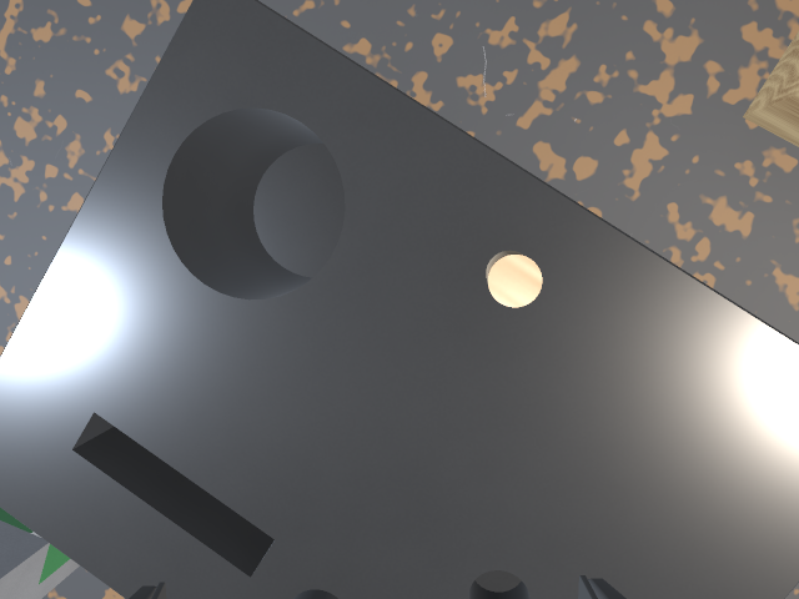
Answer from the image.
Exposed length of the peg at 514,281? 2.3 centimetres
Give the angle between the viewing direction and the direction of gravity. 9 degrees
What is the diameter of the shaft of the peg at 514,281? 1.1 centimetres
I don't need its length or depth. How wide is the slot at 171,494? 1.3 centimetres
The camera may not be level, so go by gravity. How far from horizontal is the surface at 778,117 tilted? 90 degrees
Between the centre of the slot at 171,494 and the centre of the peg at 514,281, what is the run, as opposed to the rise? 10.5 centimetres
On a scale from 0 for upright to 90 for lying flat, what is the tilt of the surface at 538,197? 90 degrees
